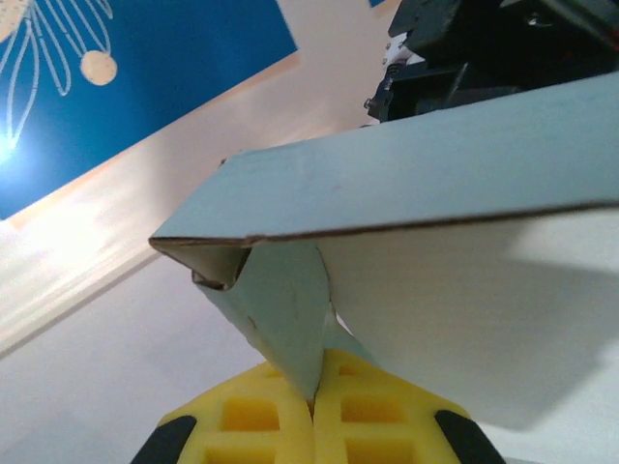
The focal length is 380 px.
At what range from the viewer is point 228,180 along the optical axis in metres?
0.07

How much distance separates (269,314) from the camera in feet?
0.22

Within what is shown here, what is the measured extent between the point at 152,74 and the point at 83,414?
362 mm

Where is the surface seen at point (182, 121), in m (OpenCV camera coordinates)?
(-0.160, -0.138, 0.475)

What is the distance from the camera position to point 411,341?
0.09 metres

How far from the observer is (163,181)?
0.49 meters

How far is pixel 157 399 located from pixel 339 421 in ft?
0.85

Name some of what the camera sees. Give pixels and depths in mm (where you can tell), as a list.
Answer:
- cream band (107,222)
- white daisy-like drawing (99,68): 423 mm

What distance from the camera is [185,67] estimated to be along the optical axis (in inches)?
18.01

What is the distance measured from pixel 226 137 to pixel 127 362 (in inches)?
11.75

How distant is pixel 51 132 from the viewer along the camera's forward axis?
0.42 m

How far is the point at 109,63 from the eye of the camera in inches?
16.75

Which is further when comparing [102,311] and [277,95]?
[277,95]

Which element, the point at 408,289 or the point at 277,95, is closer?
the point at 408,289

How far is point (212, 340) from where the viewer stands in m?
0.30

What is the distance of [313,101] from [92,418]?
1.453 ft

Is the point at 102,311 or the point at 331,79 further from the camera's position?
the point at 331,79

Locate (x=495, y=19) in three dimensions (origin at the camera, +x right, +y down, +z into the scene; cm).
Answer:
(4.2, -4.8, 8.5)
